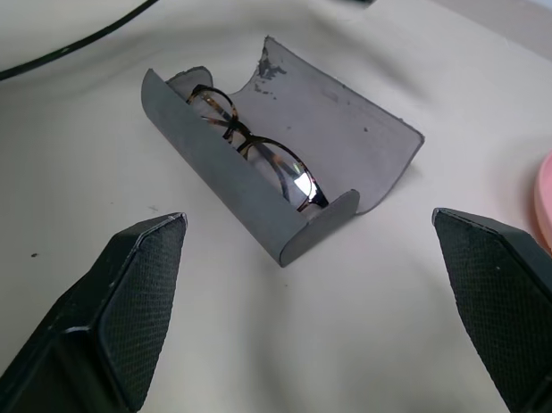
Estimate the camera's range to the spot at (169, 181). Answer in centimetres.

Roughly 21.8 cm.

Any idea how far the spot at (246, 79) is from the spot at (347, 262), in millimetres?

Roughly 187 mm.

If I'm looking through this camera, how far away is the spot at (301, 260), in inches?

Maybe 7.4 in.

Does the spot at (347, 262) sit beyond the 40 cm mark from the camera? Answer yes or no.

No.

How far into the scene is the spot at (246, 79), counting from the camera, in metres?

About 0.299 m from the camera.

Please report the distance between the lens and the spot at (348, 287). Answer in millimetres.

That's 178 mm.

